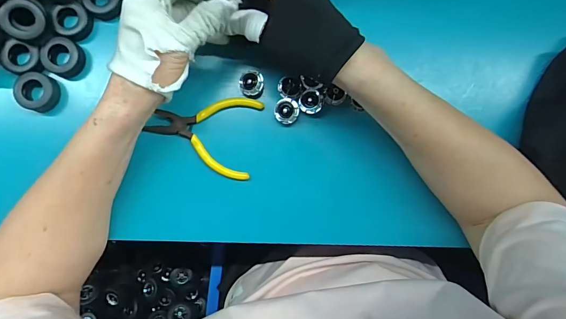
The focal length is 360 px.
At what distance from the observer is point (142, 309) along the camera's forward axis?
0.567 m

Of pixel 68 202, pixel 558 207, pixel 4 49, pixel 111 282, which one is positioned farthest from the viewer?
pixel 111 282

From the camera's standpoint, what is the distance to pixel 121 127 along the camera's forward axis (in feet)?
0.963

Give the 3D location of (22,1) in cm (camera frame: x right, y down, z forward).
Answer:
(-24.1, -14.6, 33.2)

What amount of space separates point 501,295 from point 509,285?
0.036 ft

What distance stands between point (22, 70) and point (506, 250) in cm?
45.8

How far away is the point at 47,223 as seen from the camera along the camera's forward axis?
0.297 metres

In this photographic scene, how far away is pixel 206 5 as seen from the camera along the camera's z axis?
0.288 meters

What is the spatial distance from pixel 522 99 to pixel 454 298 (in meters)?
0.221

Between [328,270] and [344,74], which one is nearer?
[344,74]

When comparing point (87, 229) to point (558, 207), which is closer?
point (558, 207)

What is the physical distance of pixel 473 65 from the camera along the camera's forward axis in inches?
15.23

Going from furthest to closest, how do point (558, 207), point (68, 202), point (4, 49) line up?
point (4, 49) > point (68, 202) > point (558, 207)

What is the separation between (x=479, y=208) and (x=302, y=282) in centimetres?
20.5

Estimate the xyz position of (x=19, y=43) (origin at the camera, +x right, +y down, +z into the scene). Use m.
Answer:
(-0.258, -0.113, 0.351)

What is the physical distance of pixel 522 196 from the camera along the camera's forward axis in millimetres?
291

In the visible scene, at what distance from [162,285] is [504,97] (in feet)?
1.800

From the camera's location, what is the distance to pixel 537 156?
1.279 ft

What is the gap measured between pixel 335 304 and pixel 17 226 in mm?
285

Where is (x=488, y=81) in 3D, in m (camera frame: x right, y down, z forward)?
(0.213, -0.081, 0.367)

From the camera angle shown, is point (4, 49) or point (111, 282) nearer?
point (4, 49)

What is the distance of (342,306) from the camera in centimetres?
33.4

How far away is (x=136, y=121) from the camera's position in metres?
0.302
